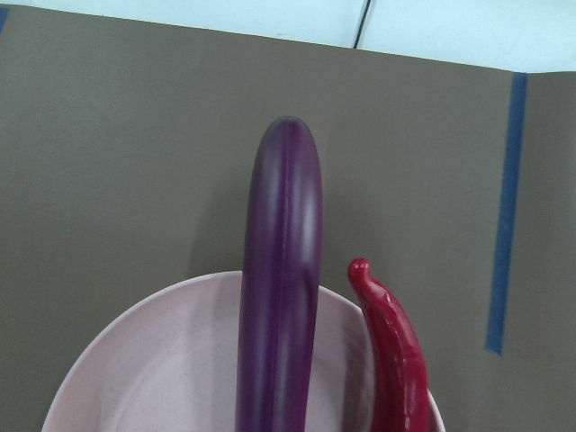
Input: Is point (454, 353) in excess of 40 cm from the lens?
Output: nope
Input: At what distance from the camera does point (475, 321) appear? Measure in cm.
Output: approximately 25.8 cm
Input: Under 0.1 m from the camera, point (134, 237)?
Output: nope
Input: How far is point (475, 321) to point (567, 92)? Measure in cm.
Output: approximately 17.1 cm
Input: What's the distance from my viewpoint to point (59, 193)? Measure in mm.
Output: approximately 297 mm
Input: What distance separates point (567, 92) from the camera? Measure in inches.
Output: approximately 11.3 in
